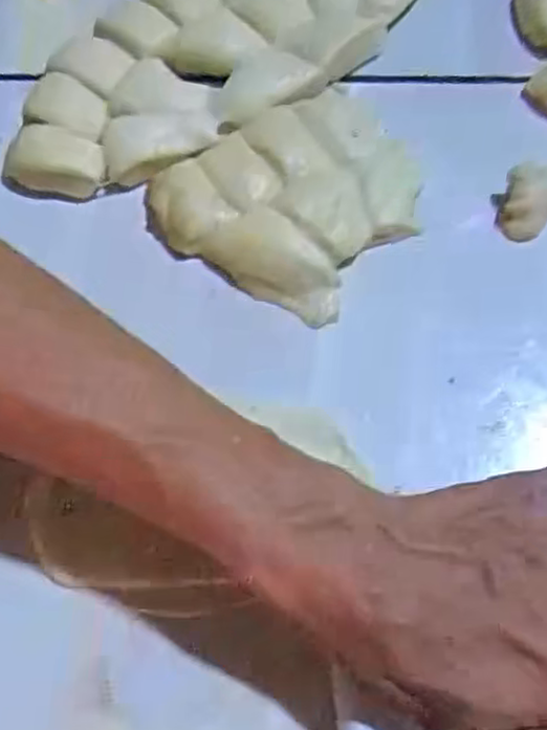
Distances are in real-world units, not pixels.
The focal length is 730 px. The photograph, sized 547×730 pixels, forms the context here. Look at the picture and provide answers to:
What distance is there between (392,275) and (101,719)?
0.310 metres

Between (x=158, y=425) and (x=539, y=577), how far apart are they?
0.132 meters

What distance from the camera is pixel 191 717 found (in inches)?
11.36

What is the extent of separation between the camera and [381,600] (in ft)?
0.781

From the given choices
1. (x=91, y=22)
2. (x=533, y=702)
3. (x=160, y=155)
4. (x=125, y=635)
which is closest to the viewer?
(x=533, y=702)

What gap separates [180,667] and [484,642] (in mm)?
123

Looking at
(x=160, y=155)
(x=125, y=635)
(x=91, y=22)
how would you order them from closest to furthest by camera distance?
(x=125, y=635) < (x=160, y=155) < (x=91, y=22)

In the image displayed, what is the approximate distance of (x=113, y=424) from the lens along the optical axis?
237 millimetres

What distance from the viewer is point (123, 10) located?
414 mm

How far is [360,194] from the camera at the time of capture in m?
0.355

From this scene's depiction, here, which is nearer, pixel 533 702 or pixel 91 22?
pixel 533 702

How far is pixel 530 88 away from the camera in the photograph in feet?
1.281

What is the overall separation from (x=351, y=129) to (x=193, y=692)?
0.885ft

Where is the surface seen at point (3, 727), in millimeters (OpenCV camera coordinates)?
(-101, 135, 288)

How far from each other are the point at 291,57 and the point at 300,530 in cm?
27.2

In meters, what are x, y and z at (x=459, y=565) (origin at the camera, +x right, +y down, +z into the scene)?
(0.061, 0.065, 0.243)

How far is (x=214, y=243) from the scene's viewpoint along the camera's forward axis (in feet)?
1.156

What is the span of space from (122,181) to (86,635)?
0.216 m

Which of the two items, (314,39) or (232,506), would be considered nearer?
(232,506)

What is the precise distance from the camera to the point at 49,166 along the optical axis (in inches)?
14.73

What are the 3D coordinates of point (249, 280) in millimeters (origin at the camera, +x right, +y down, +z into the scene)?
(-11, -41, 353)

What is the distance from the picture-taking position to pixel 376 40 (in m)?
0.404

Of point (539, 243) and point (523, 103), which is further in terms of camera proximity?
point (539, 243)
